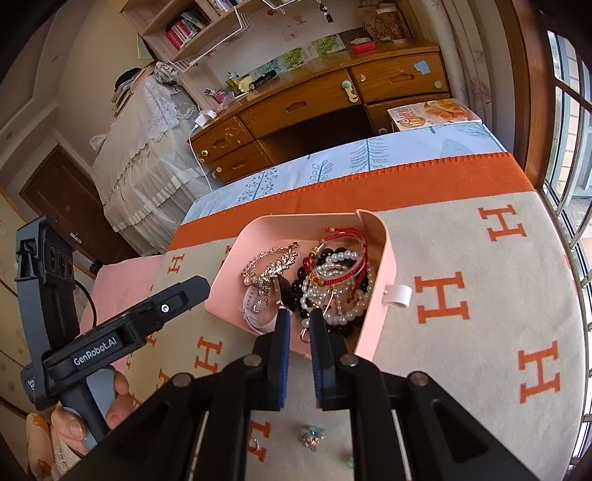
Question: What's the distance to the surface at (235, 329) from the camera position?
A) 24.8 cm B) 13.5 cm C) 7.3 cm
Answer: A

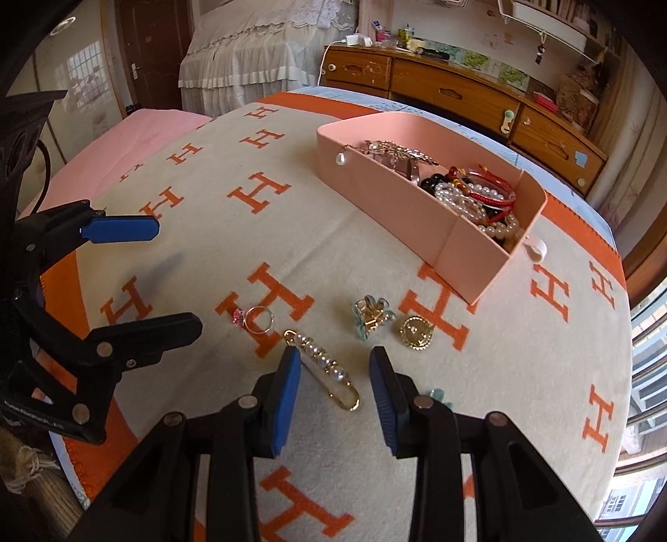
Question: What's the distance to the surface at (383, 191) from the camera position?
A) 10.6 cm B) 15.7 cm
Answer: B

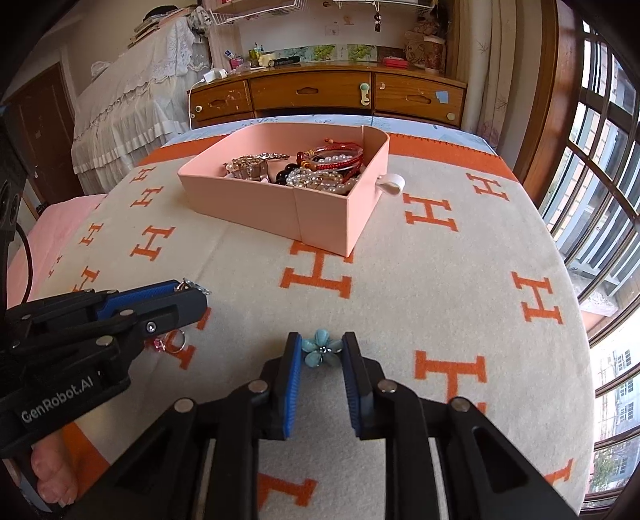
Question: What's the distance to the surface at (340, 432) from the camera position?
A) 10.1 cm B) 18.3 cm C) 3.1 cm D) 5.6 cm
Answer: A

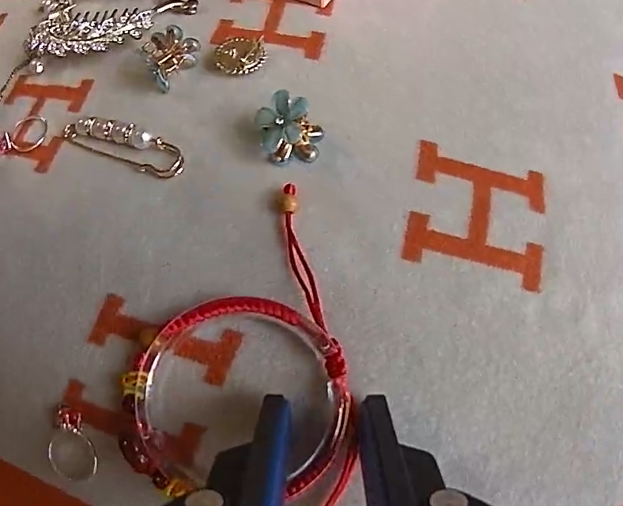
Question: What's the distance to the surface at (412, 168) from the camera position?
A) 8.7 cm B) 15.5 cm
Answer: B

